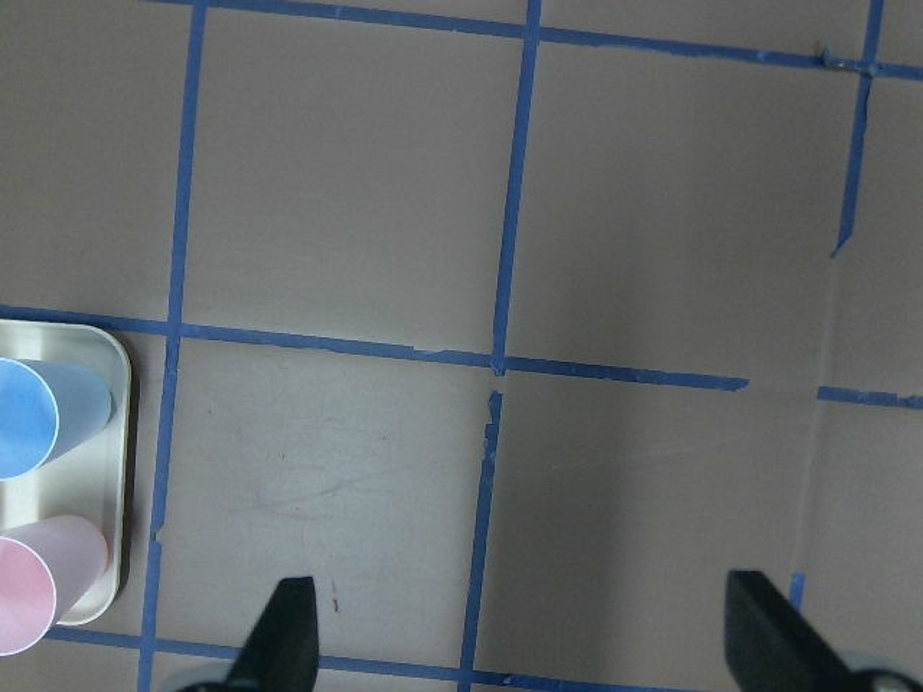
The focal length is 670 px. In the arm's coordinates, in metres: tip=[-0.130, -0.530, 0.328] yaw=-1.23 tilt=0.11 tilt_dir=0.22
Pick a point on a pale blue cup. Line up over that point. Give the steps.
Pale blue cup: pixel (55, 404)
Going straight down, the gripper lands at: (481, 423)
Error right in the image ≈ -0.263 m
Error up in the image ≈ 0.028 m
Image right, in the arm's axes = (cos(yaw), sin(yaw)) = (cos(-1.23), sin(-1.23)) = (0.334, -0.942)
Image up, in the arm's axes = (-sin(yaw), cos(yaw)) = (0.942, 0.334)
Move = error right × image right + error up × image up = -0.263 × (0.334, -0.942) + 0.028 × (0.942, 0.334) = (-0.061, 0.257) m
Target = tip + move = (-0.130, -0.530) + (-0.061, 0.257) = (-0.191, -0.273) m
Length of the move = √((-0.061)² + 0.257²) = 0.264 m
Already lined up (within 0.02 m)? 0.264 ≥ 0.02, so no
